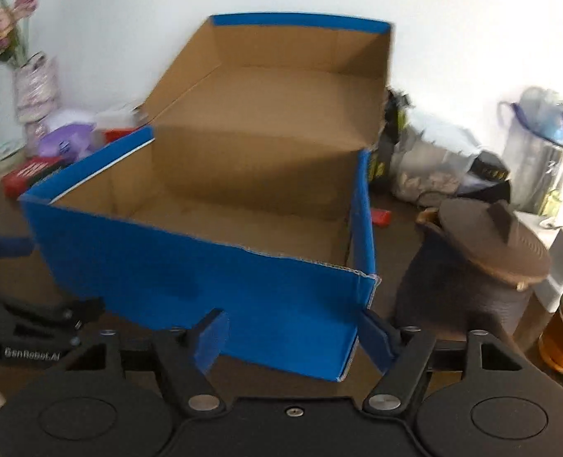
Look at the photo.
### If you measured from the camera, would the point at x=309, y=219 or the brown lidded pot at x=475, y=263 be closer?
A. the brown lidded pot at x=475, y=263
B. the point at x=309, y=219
A

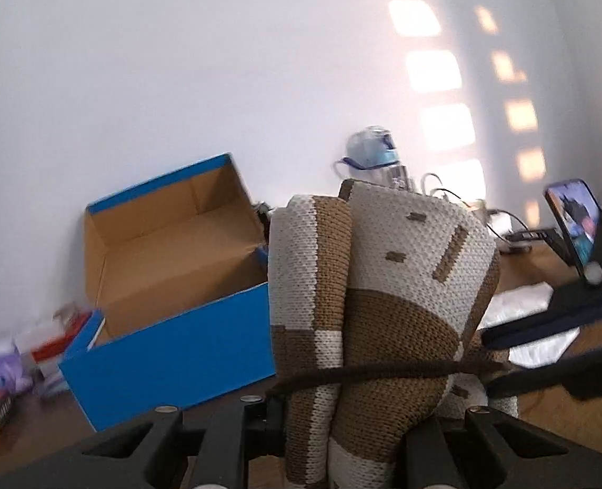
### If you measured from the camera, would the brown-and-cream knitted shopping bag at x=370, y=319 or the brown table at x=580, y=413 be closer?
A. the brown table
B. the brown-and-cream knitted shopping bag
B

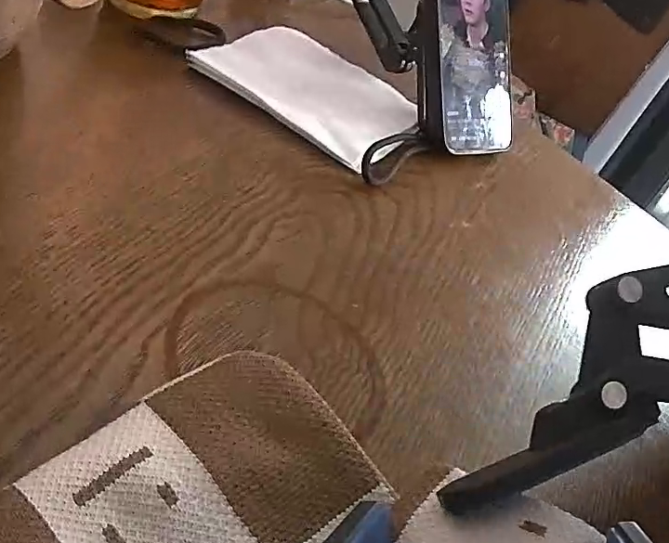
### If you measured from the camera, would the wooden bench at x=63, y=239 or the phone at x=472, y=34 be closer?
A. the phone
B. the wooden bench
B

